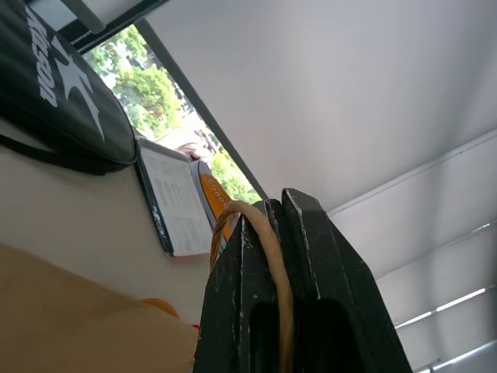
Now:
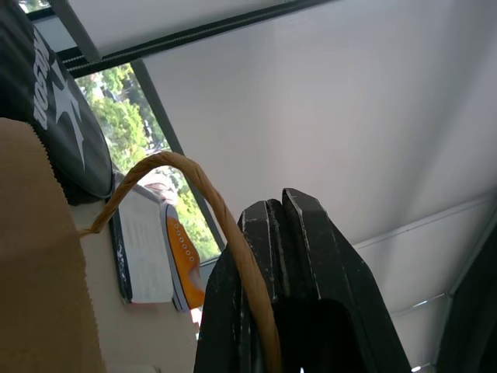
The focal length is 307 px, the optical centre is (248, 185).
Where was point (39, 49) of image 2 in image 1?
[34, 27]
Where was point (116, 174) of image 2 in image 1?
[140, 140]
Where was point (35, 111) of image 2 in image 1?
[41, 91]
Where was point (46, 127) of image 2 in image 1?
[56, 105]
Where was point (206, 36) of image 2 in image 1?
out of view
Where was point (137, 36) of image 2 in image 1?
out of view
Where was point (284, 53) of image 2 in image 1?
out of view
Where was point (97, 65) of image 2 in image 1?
[103, 34]
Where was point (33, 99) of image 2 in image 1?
[37, 79]
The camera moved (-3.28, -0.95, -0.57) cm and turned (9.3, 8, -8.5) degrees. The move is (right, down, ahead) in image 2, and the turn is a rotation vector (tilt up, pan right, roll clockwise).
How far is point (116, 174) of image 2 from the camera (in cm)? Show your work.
Same point in image 1: (140, 140)
Lens distortion: small
With the camera's turn undone = (140, 140) rotated by (-9.3, -8, 8.5) degrees = (96, 169)
Shift in x = 96 - 116 = -20 px
Pixels from centre = 96 - 248 = -152 px
Depth = (focal length * move right - pixels from centre * move ahead) / shift = (307 * (-3.28) - (-152) * (-0.57)) / (-20) = (-1006.96 - 86.64) / (-20) = -1093.6 / (-20) = 54.7 cm
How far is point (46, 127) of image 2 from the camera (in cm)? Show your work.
Same point in image 1: (56, 105)
Lens distortion: small
With the camera's turn undone = (56, 105) rotated by (-9.3, -8, 8.5) degrees = (11, 119)
Shift in x = 11 - 46 = -35 px
Pixels from centre = 11 - 248 = -237 px
Depth = (focal length * move right - pixels from centre * move ahead) / shift = (307 * (-3.28) - (-237) * (-0.57)) / (-35) = (-1006.96 - 135.09) / (-35) = -1142.05 / (-35) = 32.6 cm
